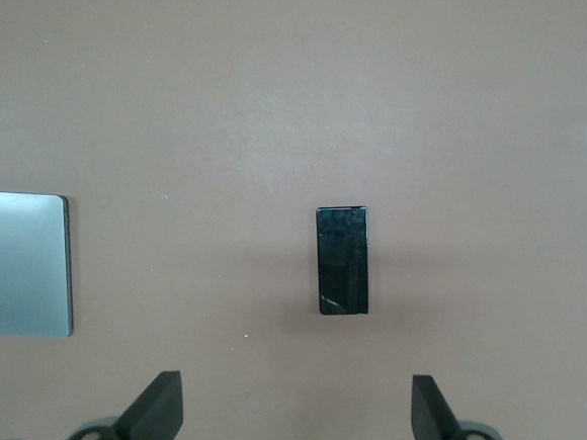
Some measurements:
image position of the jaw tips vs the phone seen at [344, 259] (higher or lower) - Lower.
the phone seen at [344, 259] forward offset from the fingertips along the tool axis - 39.8 cm.
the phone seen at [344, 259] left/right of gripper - Right.
